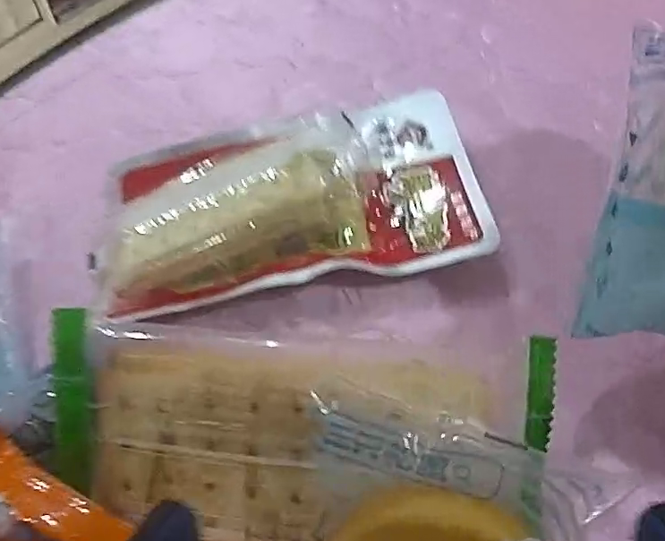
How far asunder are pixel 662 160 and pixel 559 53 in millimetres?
193

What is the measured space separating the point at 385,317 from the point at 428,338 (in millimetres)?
16

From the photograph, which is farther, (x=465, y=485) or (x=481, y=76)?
(x=481, y=76)

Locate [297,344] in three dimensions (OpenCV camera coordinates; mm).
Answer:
(-11, 23, 173)

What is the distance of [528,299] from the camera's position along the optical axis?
17.3cm

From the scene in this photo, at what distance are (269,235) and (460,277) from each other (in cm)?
6.7

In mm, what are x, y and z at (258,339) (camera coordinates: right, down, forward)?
(-24, 22, 177)

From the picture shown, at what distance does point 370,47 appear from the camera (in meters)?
0.28

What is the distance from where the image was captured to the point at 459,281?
18.1cm

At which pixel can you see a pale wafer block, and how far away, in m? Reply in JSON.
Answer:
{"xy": [295, 201], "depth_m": 0.195}

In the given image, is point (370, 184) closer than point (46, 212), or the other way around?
point (370, 184)

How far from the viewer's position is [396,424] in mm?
101

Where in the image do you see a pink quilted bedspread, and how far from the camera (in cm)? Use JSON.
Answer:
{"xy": [496, 15], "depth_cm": 28.9}

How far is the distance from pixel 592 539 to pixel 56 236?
0.778 feet

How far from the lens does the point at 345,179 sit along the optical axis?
20.7cm

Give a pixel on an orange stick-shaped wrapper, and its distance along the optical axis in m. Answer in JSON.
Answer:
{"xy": [46, 526], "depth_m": 0.107}

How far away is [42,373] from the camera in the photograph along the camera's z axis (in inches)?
6.39

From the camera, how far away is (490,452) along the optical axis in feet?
0.31

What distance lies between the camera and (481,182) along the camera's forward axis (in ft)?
0.68

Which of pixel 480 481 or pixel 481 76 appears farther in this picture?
pixel 481 76
